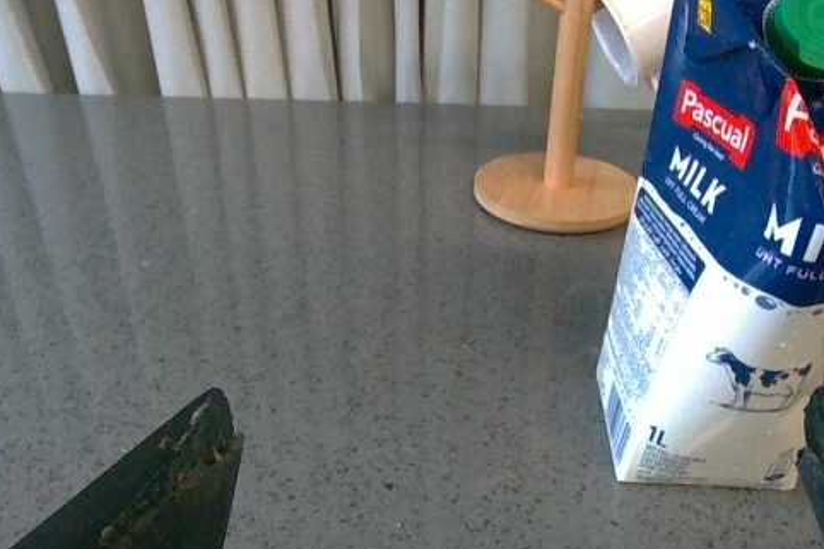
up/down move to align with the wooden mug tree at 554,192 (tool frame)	down: 141 mm
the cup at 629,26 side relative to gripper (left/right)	right
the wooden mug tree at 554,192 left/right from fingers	right: 71 mm
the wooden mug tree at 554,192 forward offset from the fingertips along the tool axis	379 mm
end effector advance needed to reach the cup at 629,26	363 mm
